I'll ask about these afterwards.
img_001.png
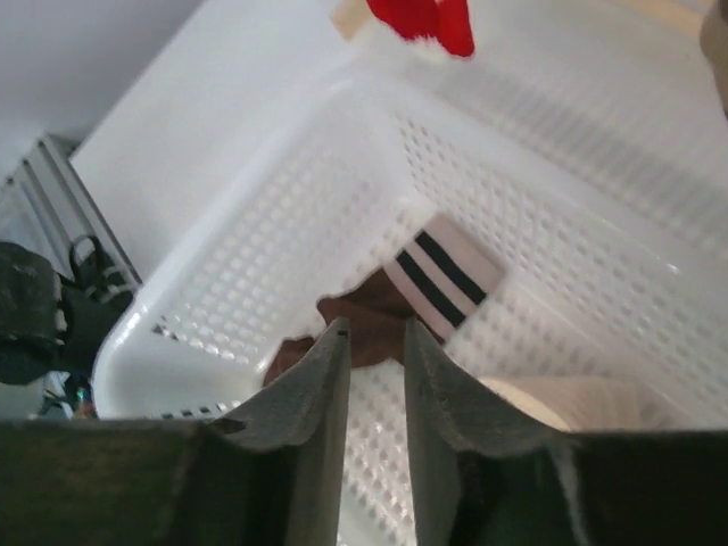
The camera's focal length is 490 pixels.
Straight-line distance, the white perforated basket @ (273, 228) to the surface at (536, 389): 189 millimetres.
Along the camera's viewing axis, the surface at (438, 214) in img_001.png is 338 millimetres out.
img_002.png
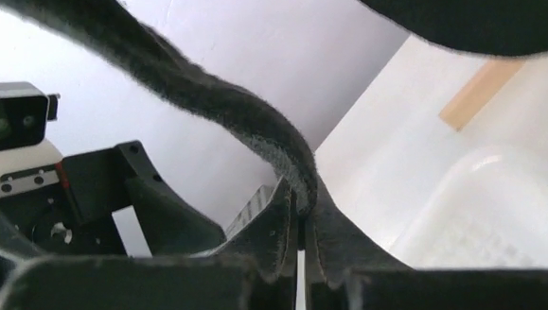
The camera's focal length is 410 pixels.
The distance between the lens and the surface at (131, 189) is 321 millimetres.
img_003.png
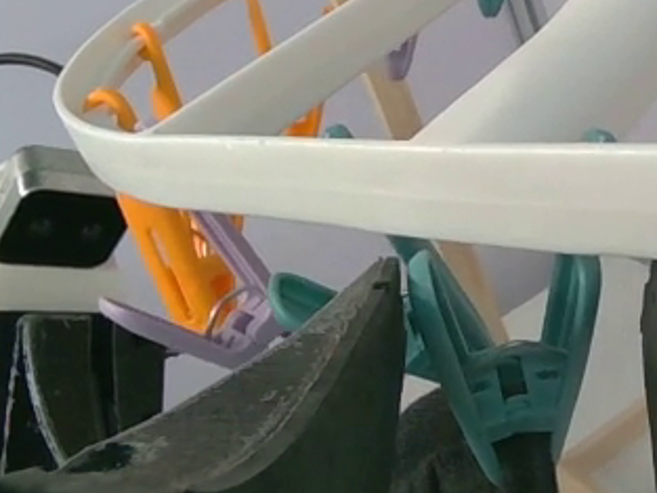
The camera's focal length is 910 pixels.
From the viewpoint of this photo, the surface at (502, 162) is 134 millimetres away.
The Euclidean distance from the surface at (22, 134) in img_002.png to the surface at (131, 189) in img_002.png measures 81 millimetres.
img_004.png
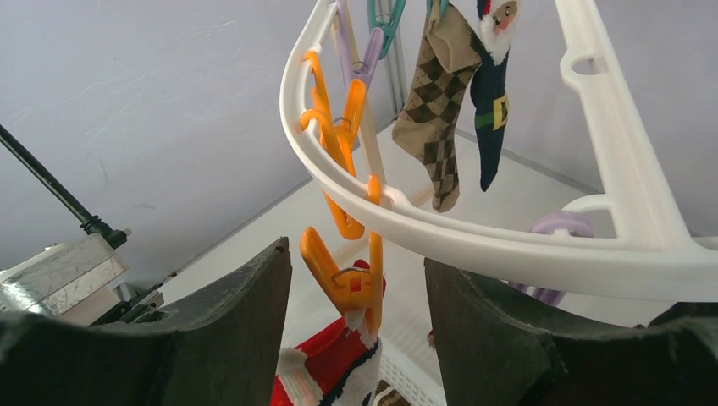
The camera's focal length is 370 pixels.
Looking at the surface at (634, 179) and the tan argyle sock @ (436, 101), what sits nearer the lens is the surface at (634, 179).
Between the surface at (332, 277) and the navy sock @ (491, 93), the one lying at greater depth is the navy sock @ (491, 93).
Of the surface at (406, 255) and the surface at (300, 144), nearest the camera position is the surface at (300, 144).
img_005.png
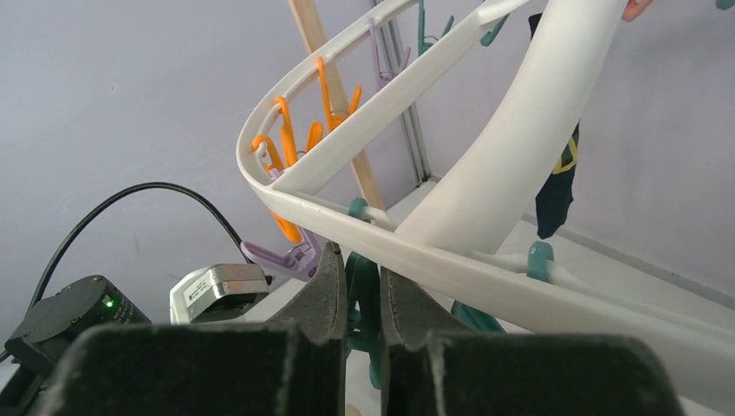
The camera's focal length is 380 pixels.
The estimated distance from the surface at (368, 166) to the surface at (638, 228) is 439 millimetres.
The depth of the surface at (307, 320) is 78 millimetres.
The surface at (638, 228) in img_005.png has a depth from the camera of 584 millimetres.
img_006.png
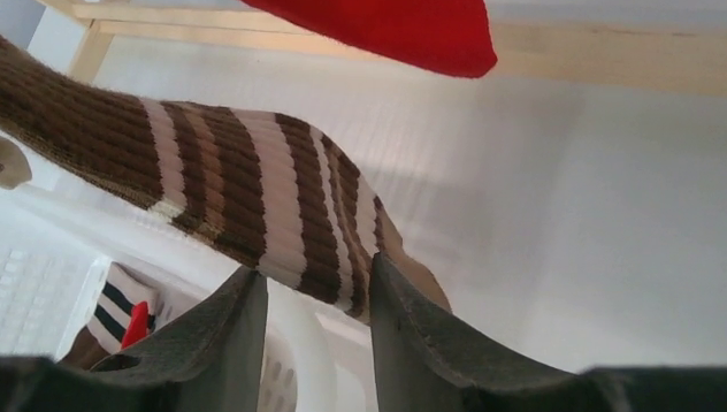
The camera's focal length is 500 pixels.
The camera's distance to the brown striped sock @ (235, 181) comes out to 106 millimetres.
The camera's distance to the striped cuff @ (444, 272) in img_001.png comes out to 328 millimetres.
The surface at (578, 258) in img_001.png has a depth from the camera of 241 millimetres.
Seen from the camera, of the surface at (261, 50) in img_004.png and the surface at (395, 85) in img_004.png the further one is the surface at (395, 85) in img_004.png.
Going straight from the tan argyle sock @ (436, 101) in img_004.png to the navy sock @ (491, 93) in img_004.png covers 54 millimetres.
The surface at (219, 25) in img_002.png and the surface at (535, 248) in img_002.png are 484 millimetres apart.
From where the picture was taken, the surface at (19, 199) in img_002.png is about 280 millimetres away.
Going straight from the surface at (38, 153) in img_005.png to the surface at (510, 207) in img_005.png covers 673 millimetres.
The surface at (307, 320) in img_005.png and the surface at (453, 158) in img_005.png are 823 millimetres apart.
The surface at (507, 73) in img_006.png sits 269 millimetres from the camera.
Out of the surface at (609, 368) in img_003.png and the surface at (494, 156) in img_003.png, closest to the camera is the surface at (494, 156) in img_003.png.
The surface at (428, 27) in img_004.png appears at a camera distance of 308 millimetres.
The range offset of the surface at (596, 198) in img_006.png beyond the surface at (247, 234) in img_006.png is 126 millimetres.
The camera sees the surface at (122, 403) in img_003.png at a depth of 354 millimetres.
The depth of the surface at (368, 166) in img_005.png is 513 millimetres.
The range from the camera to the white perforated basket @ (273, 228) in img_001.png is 324 millimetres.
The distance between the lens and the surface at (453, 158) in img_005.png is 862 millimetres.
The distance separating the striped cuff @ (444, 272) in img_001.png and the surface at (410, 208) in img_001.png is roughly 60 millimetres.
